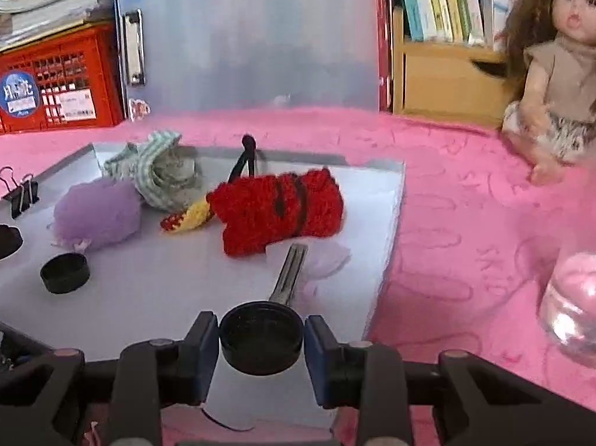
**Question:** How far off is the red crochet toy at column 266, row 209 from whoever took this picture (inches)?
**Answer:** About 10.3 inches.

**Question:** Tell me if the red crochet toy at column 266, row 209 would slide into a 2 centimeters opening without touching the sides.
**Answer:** no

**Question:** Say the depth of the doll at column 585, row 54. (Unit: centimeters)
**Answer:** I'd estimate 32.0 centimeters.

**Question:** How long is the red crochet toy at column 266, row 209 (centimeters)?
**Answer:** Probably 7.9 centimeters.

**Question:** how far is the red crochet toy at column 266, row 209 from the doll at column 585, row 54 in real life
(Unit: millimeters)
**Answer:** My estimate is 361 millimeters.

